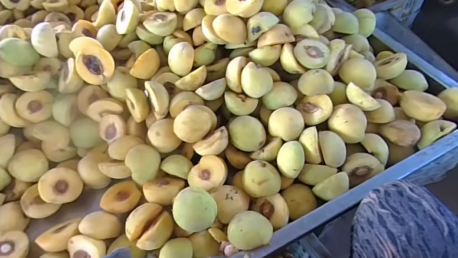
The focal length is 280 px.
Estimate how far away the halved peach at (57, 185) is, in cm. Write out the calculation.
Endpoints: (37, 185), (83, 185)
Real size ≈ 8.0 cm
Size in pixels = 83 − 37 = 46 px
Distance from the camera = focal length × real size ÷ size in pixels = 280 × 8.0 ÷ 46 = 48.7 cm
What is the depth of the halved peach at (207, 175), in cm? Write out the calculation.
Endpoints: (188, 174), (227, 174)
Real size ≈ 6.3 cm
Size in pixels = 227 − 188 = 39 px
Distance from the camera = focal length × real size ÷ size in pixels = 280 × 6.3 ÷ 39 = 45.2 cm
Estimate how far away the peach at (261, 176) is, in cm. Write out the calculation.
Endpoints: (242, 178), (281, 178)
Real size ≈ 6.1 cm
Size in pixels = 281 − 242 = 39 px
Distance from the camera = focal length × real size ÷ size in pixels = 280 × 6.1 ÷ 39 = 43.8 cm
